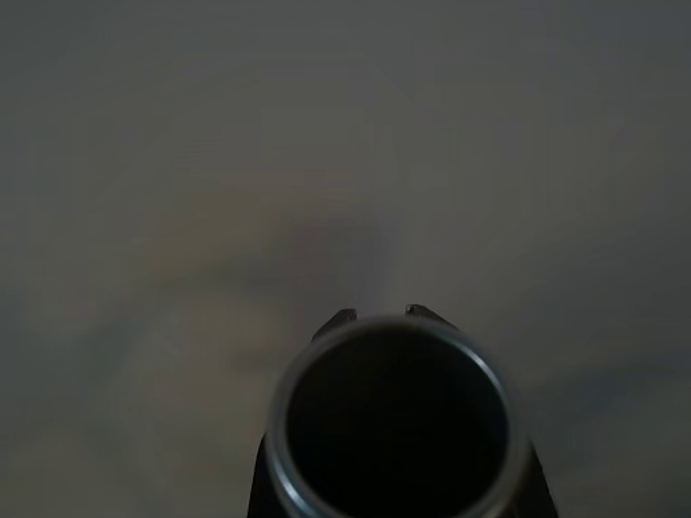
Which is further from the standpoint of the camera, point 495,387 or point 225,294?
point 225,294

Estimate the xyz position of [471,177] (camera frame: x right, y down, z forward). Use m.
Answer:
(0.042, -0.027, 0.186)

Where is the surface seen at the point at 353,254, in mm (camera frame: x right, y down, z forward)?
(3, -1, 212)

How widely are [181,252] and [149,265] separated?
0.016 meters

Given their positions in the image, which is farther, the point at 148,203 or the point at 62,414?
the point at 62,414

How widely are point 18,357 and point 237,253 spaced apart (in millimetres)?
137

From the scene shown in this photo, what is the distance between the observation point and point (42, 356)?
265 millimetres

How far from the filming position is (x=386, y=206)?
0.195 metres

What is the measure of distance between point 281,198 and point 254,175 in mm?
13

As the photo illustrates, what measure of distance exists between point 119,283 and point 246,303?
52 millimetres

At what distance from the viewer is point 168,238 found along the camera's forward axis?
0.206 m

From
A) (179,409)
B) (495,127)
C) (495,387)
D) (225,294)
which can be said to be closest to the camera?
(495,387)

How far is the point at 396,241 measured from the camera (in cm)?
20.7

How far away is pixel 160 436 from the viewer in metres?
0.324

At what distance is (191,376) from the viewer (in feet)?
0.902

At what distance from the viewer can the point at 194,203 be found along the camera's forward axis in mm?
195

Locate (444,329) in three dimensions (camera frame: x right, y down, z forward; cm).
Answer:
(1.2, 0.9, 6.9)

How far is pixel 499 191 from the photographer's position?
190 mm

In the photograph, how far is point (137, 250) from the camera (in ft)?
0.691

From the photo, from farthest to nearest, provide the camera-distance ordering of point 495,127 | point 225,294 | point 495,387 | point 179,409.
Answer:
point 179,409
point 225,294
point 495,127
point 495,387

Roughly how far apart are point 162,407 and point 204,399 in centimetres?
2.7

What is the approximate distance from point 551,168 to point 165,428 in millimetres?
253

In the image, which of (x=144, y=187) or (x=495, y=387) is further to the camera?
(x=144, y=187)
